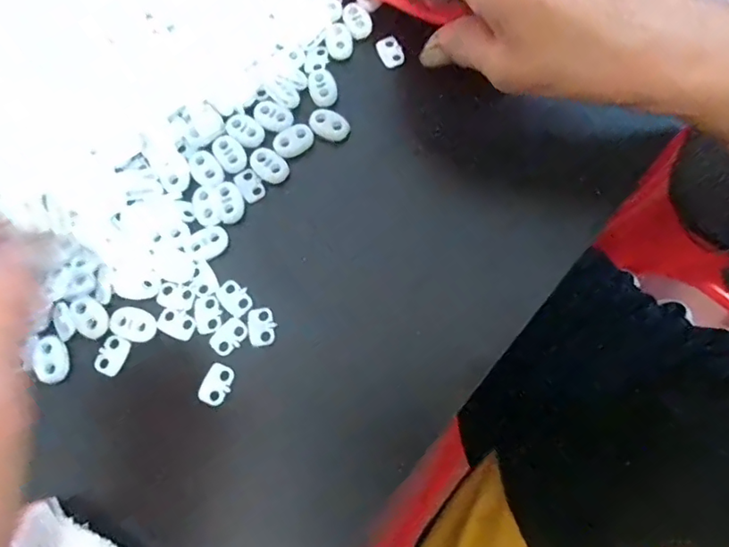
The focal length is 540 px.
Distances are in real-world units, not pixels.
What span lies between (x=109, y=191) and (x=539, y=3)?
219 millimetres

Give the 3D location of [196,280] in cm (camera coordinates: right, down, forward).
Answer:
(-8.5, 0.3, 27.3)

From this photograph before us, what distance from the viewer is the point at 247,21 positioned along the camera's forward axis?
1.011ft

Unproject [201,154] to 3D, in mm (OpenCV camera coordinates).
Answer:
(-87, -64, 290)

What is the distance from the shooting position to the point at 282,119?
0.30 metres

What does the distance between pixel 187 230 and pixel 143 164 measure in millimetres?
41

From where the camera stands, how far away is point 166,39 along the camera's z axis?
29.2cm

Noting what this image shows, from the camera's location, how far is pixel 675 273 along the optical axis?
0.62 m

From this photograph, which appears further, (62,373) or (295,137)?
(295,137)

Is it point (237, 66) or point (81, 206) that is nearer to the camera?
point (81, 206)

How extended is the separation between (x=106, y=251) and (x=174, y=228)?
0.03 meters

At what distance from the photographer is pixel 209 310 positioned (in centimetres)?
27.0

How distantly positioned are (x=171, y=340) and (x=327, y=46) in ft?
0.61

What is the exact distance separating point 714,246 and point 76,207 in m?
0.58

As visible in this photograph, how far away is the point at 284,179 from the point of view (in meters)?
0.29

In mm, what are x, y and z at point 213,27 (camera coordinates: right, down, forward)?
(-84, -137, 302)

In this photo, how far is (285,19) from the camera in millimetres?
312

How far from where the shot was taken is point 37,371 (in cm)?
25.8

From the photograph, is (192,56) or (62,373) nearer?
(62,373)

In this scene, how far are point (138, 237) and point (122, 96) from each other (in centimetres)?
7.5

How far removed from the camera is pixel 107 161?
277 millimetres
